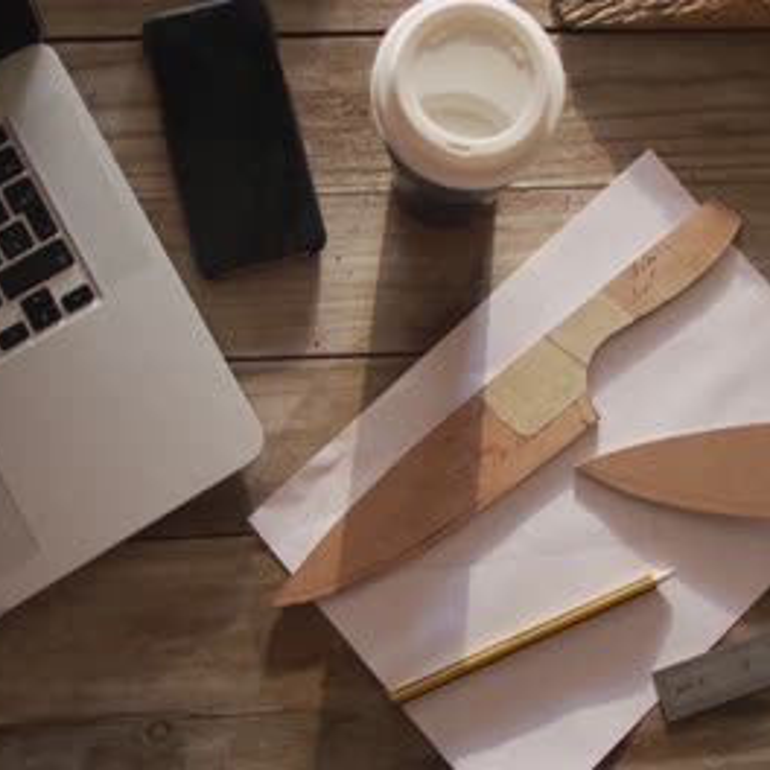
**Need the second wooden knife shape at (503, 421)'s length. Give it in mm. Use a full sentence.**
End to end, the second wooden knife shape at (503, 421) spans about 321 mm.

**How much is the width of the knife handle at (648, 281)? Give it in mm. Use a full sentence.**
The knife handle at (648, 281) measures 29 mm across.

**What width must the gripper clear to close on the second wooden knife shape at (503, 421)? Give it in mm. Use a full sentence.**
The second wooden knife shape at (503, 421) has a width of 49 mm.

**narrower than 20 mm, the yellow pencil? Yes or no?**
Yes.

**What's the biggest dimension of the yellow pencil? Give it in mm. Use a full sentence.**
The estimate for the length of the yellow pencil is 161 mm.

